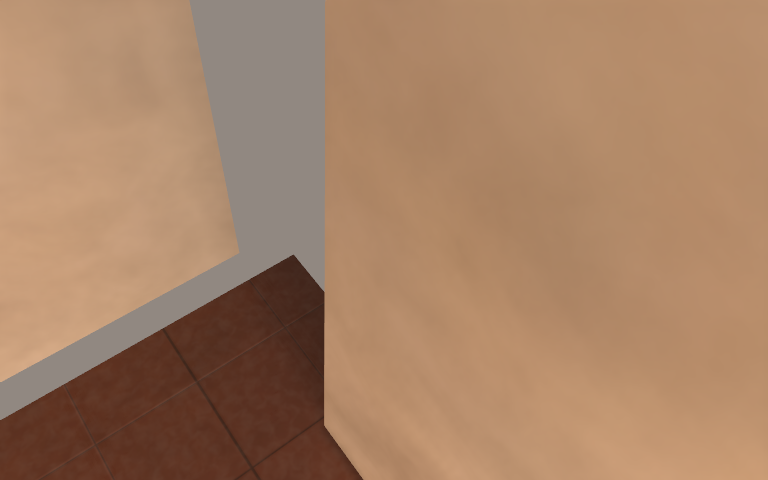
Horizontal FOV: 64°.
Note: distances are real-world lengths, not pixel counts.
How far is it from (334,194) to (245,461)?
1505 millimetres

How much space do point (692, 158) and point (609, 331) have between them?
273 millimetres

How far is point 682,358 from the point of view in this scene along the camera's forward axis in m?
0.664

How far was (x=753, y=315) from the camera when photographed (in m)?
0.565

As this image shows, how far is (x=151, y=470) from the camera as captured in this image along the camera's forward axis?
2.281 m

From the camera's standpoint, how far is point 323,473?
2324 mm

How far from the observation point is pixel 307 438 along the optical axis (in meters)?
2.395

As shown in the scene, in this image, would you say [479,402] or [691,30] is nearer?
[691,30]

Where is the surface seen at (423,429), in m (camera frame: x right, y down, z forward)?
(0.095, 0.455, 1.476)

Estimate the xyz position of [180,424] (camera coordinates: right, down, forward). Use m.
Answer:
(-0.791, 0.717, 2.387)

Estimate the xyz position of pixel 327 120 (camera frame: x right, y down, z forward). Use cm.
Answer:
(-10.0, -21.1, 108.6)

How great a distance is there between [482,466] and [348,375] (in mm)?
594

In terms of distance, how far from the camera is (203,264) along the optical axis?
108.07 inches

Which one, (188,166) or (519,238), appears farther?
(188,166)

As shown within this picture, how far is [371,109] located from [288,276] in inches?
76.71

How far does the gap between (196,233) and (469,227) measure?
190.8cm

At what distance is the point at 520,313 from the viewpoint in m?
0.882

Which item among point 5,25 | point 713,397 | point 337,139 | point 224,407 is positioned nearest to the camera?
point 713,397

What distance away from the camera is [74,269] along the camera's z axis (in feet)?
7.394

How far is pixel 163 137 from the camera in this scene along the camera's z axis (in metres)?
2.089

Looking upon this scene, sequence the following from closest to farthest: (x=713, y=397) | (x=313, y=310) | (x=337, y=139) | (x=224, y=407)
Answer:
1. (x=713, y=397)
2. (x=337, y=139)
3. (x=224, y=407)
4. (x=313, y=310)

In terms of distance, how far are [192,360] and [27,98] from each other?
4.090ft

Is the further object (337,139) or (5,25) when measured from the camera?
(5,25)
